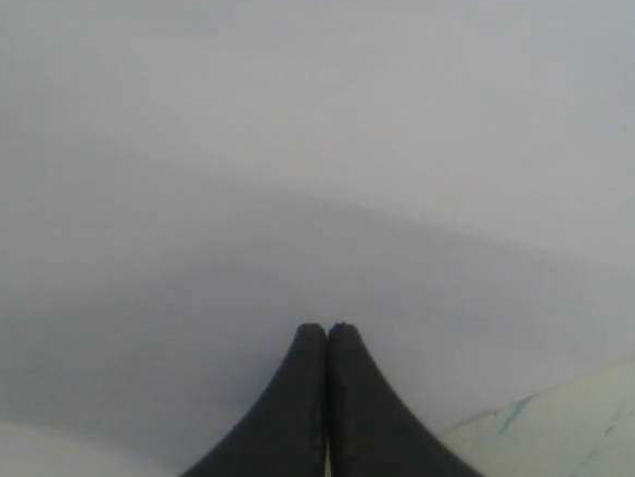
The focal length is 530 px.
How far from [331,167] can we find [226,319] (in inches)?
1.97

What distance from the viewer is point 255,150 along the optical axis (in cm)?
14.8

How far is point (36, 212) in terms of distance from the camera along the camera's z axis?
5.67 inches

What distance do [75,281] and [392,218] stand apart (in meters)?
0.085

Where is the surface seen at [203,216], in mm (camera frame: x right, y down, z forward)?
(-31, -6, 145)

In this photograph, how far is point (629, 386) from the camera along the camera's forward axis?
0.140m

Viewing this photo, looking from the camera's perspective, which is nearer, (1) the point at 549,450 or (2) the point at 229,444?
(2) the point at 229,444

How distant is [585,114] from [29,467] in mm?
173

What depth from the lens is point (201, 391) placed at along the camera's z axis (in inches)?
5.41

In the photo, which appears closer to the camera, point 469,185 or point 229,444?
point 229,444

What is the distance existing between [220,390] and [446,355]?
0.059 metres

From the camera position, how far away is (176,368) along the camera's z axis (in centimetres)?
13.8

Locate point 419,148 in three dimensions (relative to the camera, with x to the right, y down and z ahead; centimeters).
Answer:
(2.9, -2.5, 14.9)

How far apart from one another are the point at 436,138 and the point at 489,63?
28mm

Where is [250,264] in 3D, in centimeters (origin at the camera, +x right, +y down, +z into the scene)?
(-1.8, 0.7, 14.3)

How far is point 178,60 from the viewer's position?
152 millimetres

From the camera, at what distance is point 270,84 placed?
0.151 m

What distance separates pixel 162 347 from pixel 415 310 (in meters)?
0.066

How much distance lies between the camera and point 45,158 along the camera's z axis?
0.146 metres

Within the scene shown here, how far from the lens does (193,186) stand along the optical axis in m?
0.146
